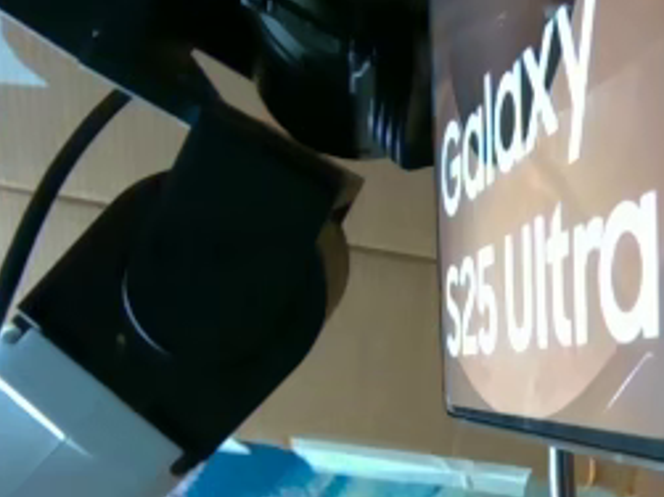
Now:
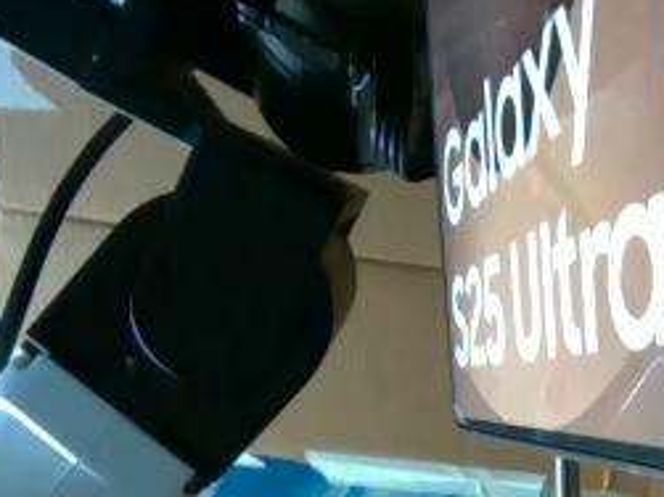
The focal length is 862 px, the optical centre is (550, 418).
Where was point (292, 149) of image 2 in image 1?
[289, 133]
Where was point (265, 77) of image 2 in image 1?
[266, 60]
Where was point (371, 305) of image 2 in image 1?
[362, 292]
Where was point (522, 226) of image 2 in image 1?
[517, 219]
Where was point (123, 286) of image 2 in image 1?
[117, 264]
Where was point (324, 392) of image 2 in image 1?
[311, 379]
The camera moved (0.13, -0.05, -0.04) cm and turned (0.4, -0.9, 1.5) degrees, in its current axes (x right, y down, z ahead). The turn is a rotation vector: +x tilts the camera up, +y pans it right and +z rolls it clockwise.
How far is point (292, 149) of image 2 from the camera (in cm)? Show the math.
In image 1: (289, 133)
Lens distortion: small
With the camera's turn undone = (289, 133) rotated by (-0.4, 0.9, -1.5) degrees = (297, 148)
Disparity in x = 297 - 292 = 5 px, too small to triangulate
Estimated depth: about 22.3 cm
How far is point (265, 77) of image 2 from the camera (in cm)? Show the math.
In image 1: (266, 60)
Lens distortion: small
With the camera's turn undone = (266, 60) rotated by (-0.4, 0.9, -1.5) degrees = (273, 76)
Disparity in x = 273 - 265 = 8 px, too small to triangulate
Estimated depth: about 20.4 cm
